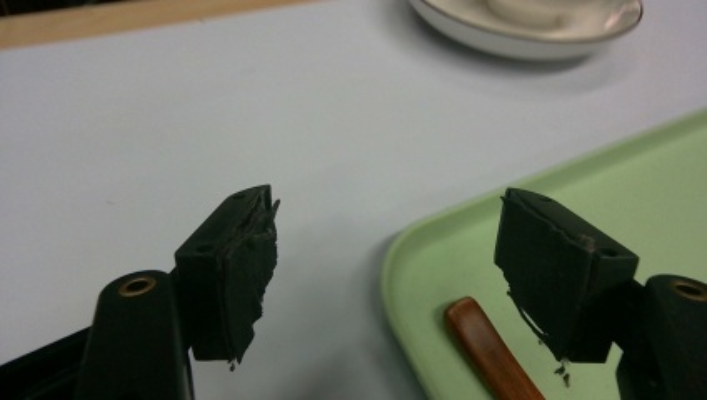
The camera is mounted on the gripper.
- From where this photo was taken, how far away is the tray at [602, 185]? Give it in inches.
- 7.5 in
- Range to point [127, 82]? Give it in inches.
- 8.9 in
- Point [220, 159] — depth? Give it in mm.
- 191 mm
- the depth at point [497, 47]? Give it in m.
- 0.240 m
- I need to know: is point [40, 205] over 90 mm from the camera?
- yep
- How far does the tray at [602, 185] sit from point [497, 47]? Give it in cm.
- 11.2 cm
